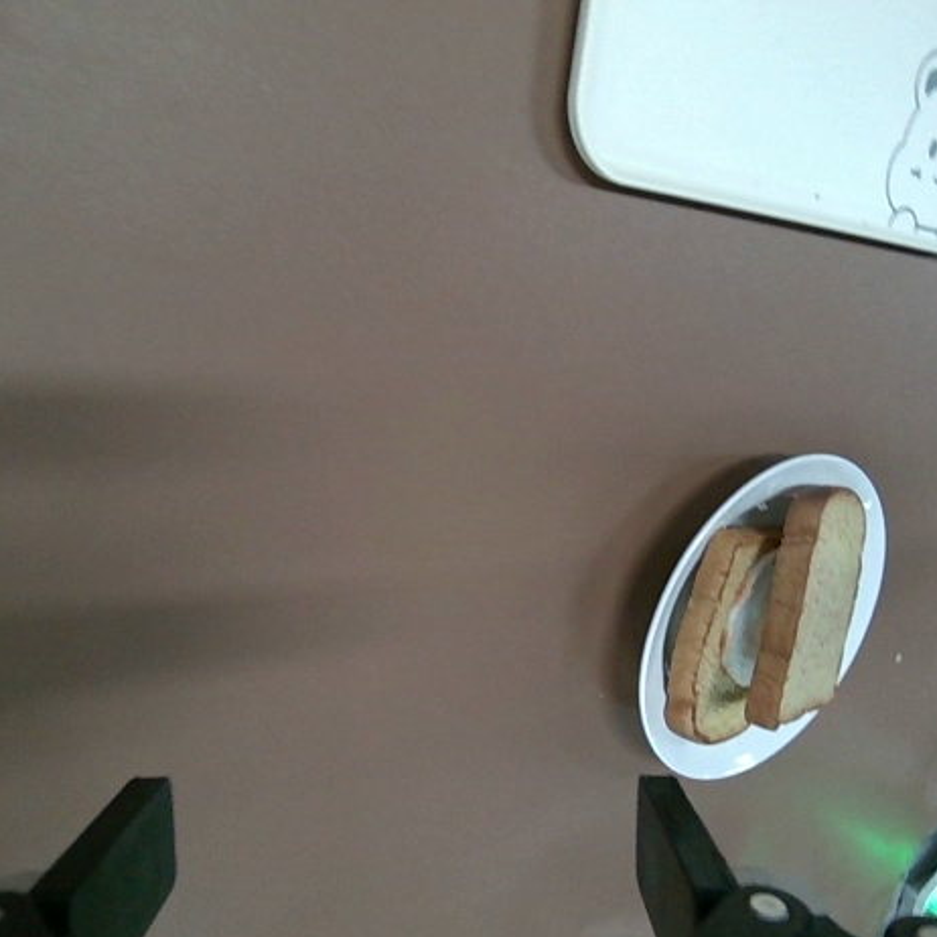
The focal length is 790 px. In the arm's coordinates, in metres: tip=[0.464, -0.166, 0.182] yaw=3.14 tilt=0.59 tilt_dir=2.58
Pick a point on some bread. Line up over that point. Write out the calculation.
Bread: pixel (818, 562)
Spot straight below the gripper: (201, 504)
Error right in the picture ≈ 0.316 m
Error up in the picture ≈ -0.086 m
Picture right, in the arm's axes = (cos(yaw), sin(yaw)) = (cos(3.14), sin(3.14)) = (-1.000, 0.002)
Picture up, in the arm's axes = (-sin(yaw), cos(yaw)) = (-0.002, -1.000)
Move = error right × picture right + error up × picture up = 0.316 × (-1.000, 0.002) + (-0.086) × (-0.002, -1.000) = (-0.316, 0.087) m
New position = tip + move = (0.464, -0.166) + (-0.316, 0.087) = (0.148, -0.079) m
Length of the move = √((-0.316)² + 0.087²) = 0.328 m
Lined up to begin with (within 0.02 m)? 0.328 ≥ 0.02, so no
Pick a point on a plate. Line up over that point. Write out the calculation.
Plate: pixel (759, 506)
Spot straight below the gripper: (201, 504)
Error right in the picture ≈ 0.313 m
Error up in the picture ≈ -0.066 m
Picture right, in the arm's axes = (cos(yaw), sin(yaw)) = (cos(3.14), sin(3.14)) = (-1.000, 0.002)
Picture up, in the arm's axes = (-sin(yaw), cos(yaw)) = (-0.002, -1.000)
Move = error right × picture right + error up × picture up = 0.313 × (-1.000, 0.002) + (-0.066) × (-0.002, -1.000) = (-0.313, 0.067) m
New position = tip + move = (0.464, -0.166) + (-0.313, 0.067) = (0.151, -0.099) m
Length of the move = √((-0.313)² + 0.067²) = 0.320 m
Lined up to begin with (within 0.02 m)? 0.320 ≥ 0.02, so no
